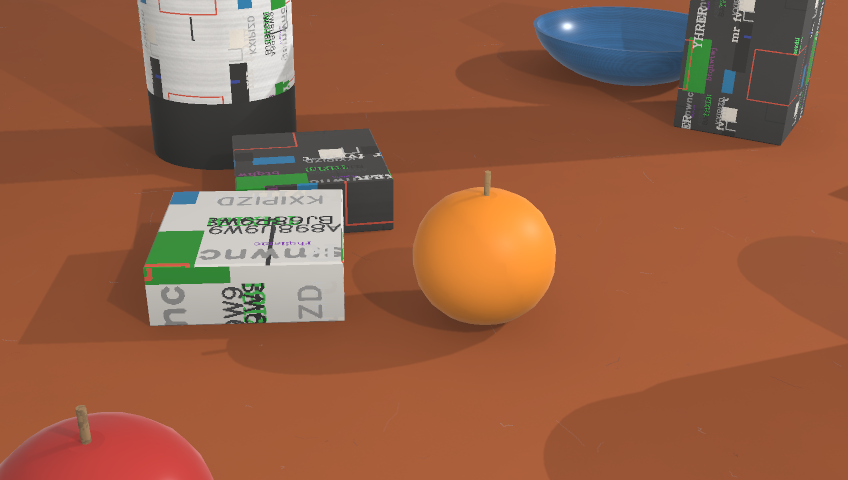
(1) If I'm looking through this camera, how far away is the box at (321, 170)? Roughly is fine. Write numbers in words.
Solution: Forty-eight centimetres
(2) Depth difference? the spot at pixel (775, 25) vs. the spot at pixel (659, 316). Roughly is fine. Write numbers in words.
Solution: Seventeen centimetres
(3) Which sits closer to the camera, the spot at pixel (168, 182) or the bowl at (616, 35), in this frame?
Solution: The spot at pixel (168, 182)
